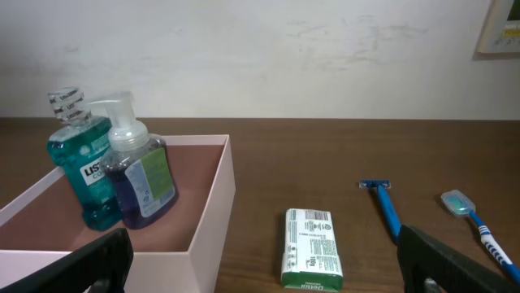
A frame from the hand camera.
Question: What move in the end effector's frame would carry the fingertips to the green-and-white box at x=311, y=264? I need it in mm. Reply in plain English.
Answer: The fingertips will meet the green-and-white box at x=311, y=264 after a gripper-frame move of 50mm right, 133mm down and 108mm forward.

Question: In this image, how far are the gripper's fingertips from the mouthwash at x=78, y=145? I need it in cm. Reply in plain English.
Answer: The mouthwash at x=78, y=145 lies roughly 27.1cm from the fingertips.

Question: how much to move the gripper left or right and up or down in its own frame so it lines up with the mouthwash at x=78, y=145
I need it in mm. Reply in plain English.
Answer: The in-plane displacement from the gripper axis to the mouthwash at x=78, y=145 amounts to 194mm left and 45mm down.

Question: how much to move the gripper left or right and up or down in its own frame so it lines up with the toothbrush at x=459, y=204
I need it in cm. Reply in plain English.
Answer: The alignment correction needed for the toothbrush at x=459, y=204 in the end effector's frame is 25.3cm right and 13.3cm down.

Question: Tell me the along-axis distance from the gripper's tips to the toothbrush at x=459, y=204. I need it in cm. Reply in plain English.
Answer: The approach depth from the fingertips to the toothbrush at x=459, y=204 is about 19.8cm.

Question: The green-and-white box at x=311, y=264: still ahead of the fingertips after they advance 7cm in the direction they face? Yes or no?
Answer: Yes.

